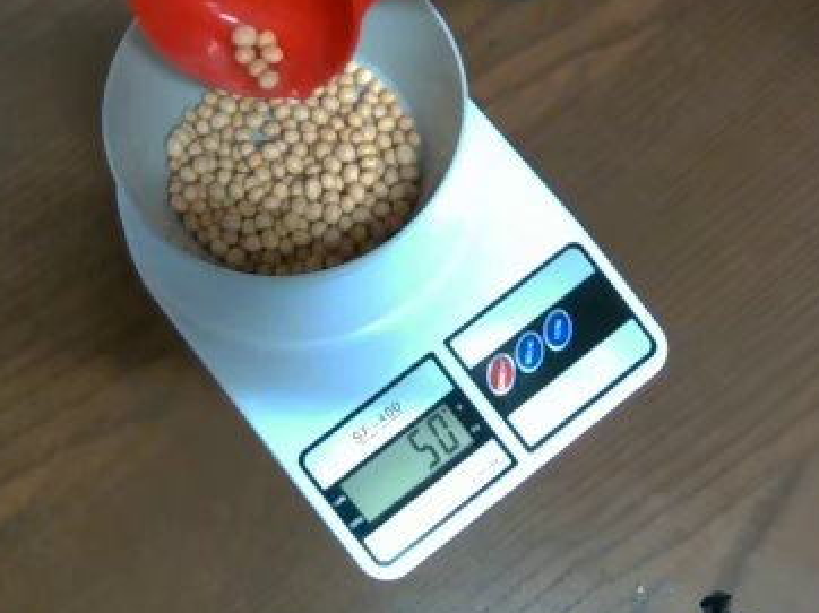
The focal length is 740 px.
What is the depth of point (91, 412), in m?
0.31
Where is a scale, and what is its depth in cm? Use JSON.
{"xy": [417, 365], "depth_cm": 28.7}
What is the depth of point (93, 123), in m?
0.33
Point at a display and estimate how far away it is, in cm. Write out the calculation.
Position in the image: (437, 439)
Opposite edges: (356, 503), (460, 421)
Size in the image = sqrt((460 - 356)**2 + (503 - 421)**2) = 132 px
True size ~ 5.2 cm
Depth = focal length * true size / size in the image = 740 * 5.2 / 132 = 29.2 cm
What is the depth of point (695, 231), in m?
0.31
